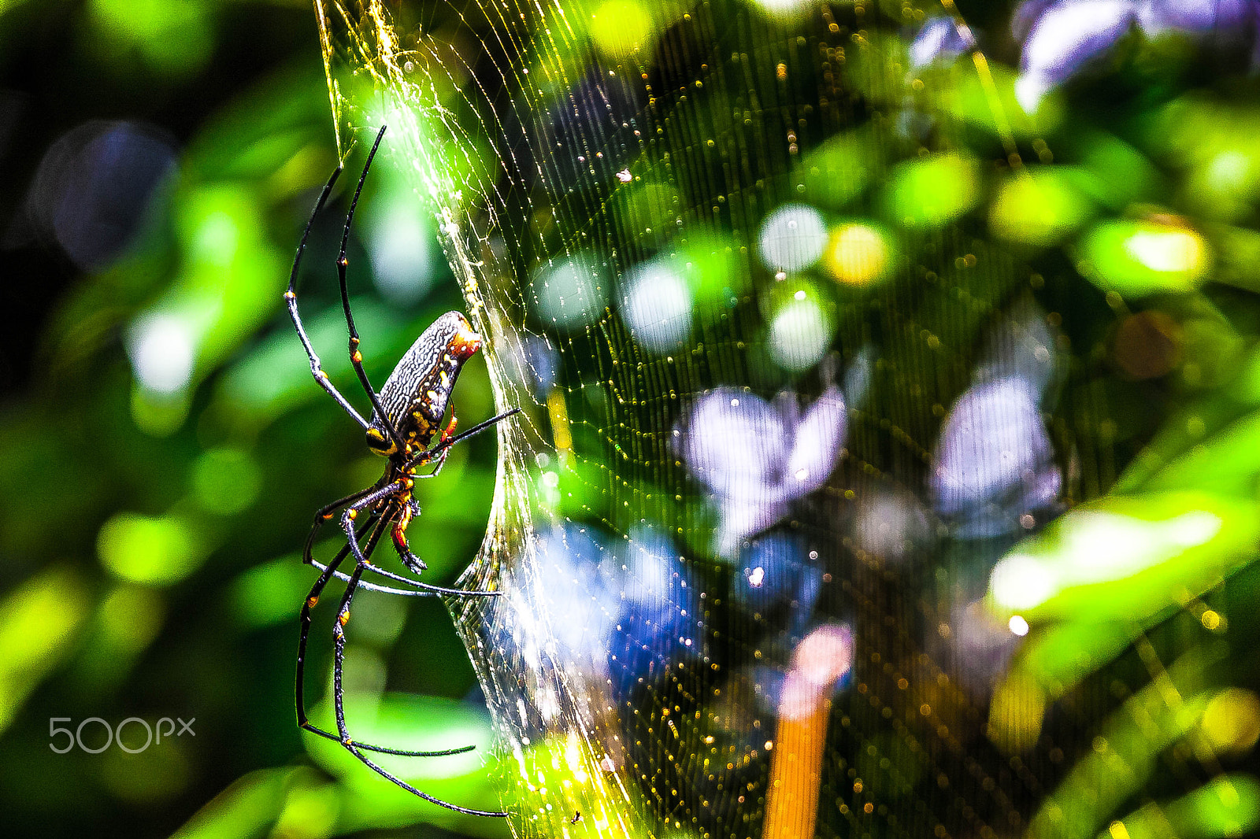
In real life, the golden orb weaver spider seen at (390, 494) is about 13.8 cm long.
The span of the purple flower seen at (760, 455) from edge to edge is 4.3 cm.
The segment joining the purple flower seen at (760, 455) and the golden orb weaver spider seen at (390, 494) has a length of 9.8 cm.
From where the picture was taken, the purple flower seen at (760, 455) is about 23.9 cm away.
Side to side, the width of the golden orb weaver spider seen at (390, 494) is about 4.6 cm.
